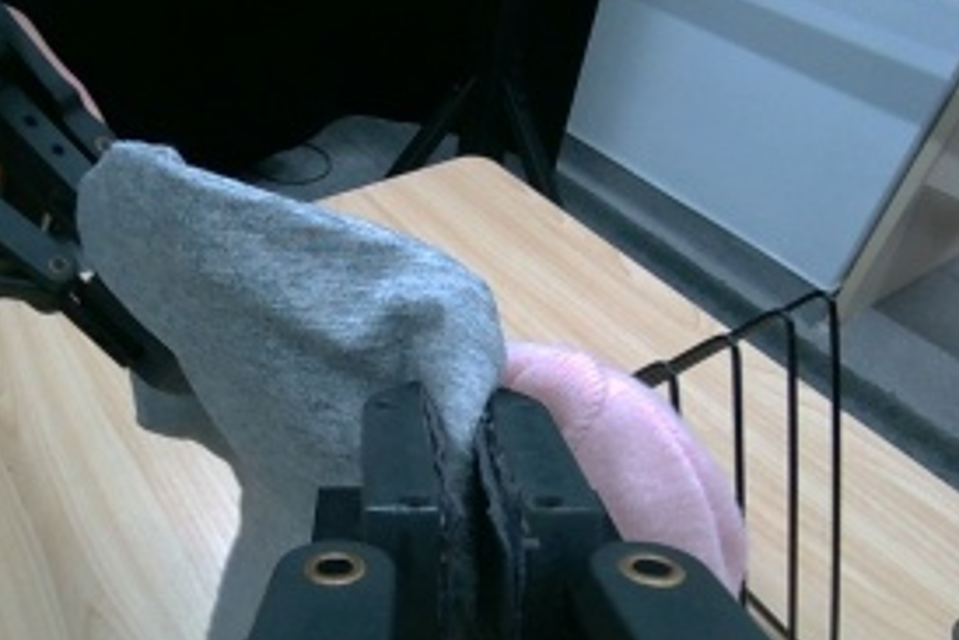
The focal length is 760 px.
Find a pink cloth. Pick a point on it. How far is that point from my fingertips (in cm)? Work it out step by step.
Where the fingertips would meet: at (443, 456), depth ≈ 11.2 cm
Pink cloth: at (649, 470), depth ≈ 23.6 cm
Ahead = object depth - fingertip depth = 23.6 - 11.2 = 12.4 cm
Right of the fingertips ≈ 7.4 cm
Down from the fingertips ≈ 1.3 cm
Straight-line distance = √(ahead² + right² + down²) = √(12.4² + 7.4² + 1.3²) = 14.5 cm
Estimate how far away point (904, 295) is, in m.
1.547
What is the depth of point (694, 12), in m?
1.450
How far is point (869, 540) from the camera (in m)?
0.434
